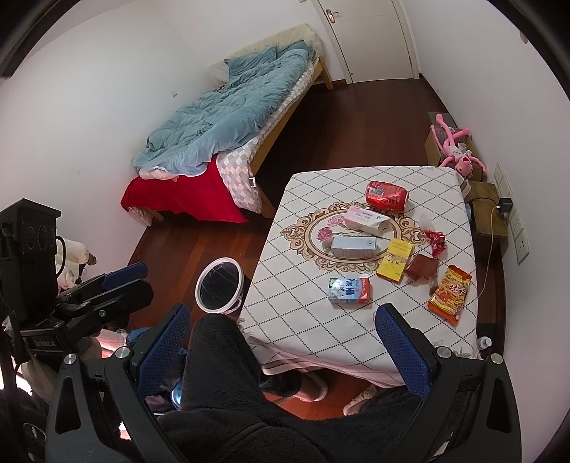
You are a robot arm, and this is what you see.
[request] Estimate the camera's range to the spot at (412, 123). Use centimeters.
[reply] Roughly 130 centimeters from the viewpoint.
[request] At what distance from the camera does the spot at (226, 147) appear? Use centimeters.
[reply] About 98 centimeters.
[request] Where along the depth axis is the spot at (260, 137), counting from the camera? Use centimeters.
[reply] Looks like 103 centimeters.
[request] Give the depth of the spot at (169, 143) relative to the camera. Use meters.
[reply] It's 1.46 meters away.
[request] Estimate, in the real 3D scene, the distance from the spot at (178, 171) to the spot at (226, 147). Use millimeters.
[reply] ~339 millimeters
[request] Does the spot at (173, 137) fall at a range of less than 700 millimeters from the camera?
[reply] nope
